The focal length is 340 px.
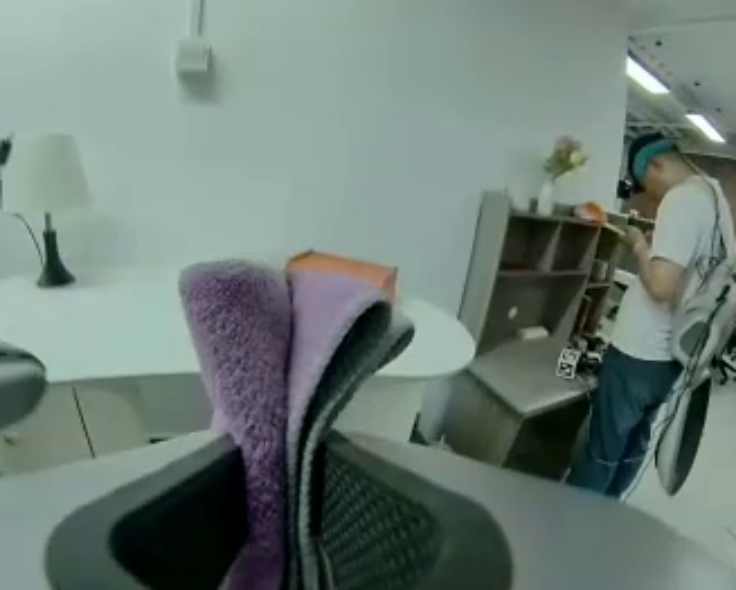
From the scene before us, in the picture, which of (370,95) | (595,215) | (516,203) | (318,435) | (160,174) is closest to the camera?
(318,435)

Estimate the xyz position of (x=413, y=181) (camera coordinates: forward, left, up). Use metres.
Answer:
(1.108, -0.158, 0.371)

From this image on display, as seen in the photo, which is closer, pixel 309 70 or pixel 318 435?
pixel 318 435

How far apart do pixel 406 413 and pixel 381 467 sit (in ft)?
2.220

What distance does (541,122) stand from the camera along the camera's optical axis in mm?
1253

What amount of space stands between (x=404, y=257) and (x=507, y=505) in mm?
1150

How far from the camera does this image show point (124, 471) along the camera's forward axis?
0.064m

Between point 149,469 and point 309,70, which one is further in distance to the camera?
point 309,70

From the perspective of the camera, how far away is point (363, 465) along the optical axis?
8.7 cm

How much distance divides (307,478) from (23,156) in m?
0.852

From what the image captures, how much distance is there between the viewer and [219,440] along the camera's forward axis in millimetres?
87

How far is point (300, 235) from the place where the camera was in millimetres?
1015

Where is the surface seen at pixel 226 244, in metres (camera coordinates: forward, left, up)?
(0.927, 0.412, 0.147)

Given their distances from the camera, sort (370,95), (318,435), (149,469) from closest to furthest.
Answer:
(149,469) < (318,435) < (370,95)

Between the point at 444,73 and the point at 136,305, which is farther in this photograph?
the point at 444,73

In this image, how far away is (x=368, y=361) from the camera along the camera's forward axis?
3.92 inches

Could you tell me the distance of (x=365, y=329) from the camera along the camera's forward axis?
0.101m

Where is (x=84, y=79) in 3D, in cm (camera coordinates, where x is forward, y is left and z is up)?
(58.3, 72.0, 57.0)

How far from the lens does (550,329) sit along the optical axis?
1665 mm

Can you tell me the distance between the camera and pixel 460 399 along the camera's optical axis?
4.632 ft

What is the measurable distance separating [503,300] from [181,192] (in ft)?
4.337

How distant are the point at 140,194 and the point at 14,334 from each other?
1.692ft

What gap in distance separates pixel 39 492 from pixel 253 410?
56 mm
